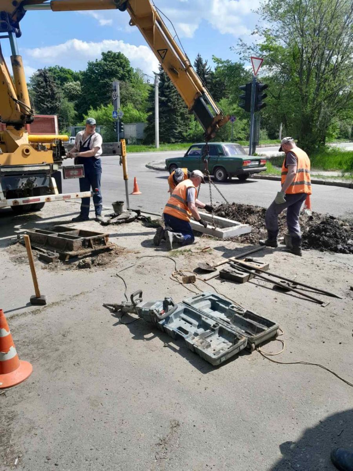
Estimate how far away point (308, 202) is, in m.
6.64
